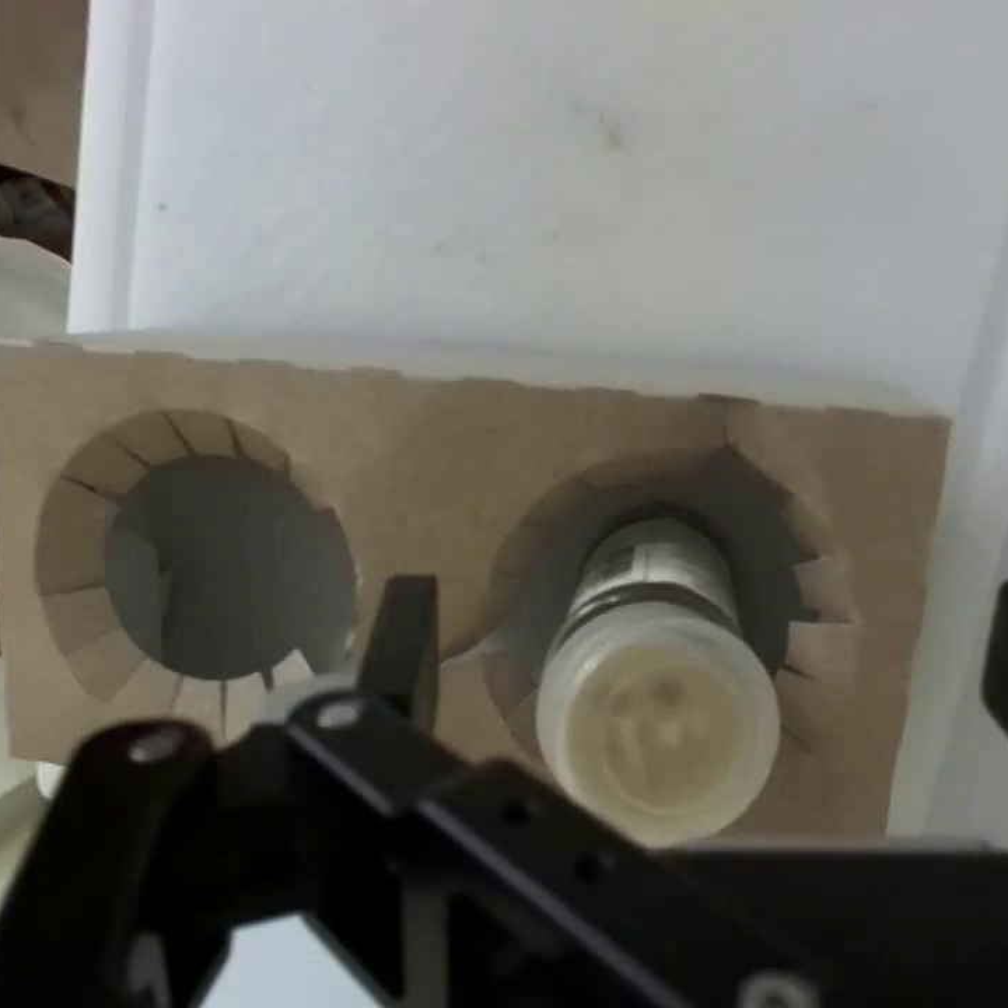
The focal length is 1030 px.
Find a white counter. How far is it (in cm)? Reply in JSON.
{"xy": [566, 181], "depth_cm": 28.5}
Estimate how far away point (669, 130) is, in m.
0.278
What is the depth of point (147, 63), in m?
0.300
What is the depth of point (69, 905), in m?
0.086
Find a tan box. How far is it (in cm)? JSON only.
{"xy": [417, 490], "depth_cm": 22.9}
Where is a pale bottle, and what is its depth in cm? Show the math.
Position in the image: (657, 685)
Opposite edges: (534, 731), (752, 648)
Apparent size = sqrt((752 - 534)^2 + (731 - 648)^2) = 233 px
Real size ≈ 4.5 cm
Distance from the camera = focal length * real size / apparent size = 1030 * 4.5 / 233 = 19.9 cm
